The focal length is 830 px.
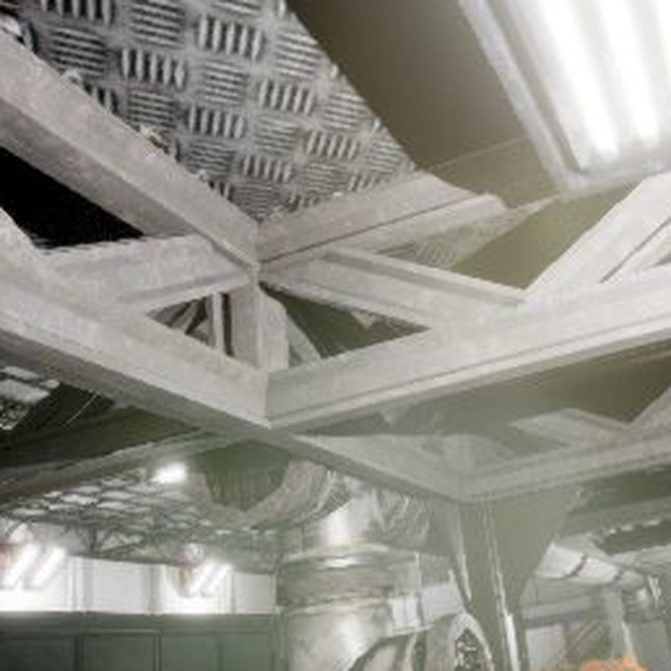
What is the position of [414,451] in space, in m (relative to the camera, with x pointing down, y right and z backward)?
(0.57, 0.41, -4.02)

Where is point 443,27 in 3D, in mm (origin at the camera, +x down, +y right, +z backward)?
(-852, 315, -2329)

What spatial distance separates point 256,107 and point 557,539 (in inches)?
187

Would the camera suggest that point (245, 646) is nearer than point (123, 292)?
No

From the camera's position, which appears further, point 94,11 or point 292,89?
point 292,89

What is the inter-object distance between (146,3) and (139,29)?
0.10 meters

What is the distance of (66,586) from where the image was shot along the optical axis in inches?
1128

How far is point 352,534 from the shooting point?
3660 mm

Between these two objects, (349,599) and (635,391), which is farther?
(635,391)

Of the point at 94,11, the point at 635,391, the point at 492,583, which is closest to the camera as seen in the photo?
the point at 94,11

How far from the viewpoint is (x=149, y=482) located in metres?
21.5

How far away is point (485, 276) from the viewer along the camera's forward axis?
3765 millimetres

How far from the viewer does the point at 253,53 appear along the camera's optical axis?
2.41 m

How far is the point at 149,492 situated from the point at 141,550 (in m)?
5.95

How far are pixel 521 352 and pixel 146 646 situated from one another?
52.3 ft

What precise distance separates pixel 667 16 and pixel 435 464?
9.27ft

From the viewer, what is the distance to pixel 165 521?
103 feet

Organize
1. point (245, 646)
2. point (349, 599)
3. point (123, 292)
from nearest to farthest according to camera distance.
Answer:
point (123, 292) → point (349, 599) → point (245, 646)

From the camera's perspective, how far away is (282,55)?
7.95ft

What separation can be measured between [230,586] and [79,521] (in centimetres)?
845

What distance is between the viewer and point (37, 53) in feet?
7.88

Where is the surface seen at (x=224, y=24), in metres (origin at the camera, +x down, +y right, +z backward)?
(-0.81, -0.26, -2.31)

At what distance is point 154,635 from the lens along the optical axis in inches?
672
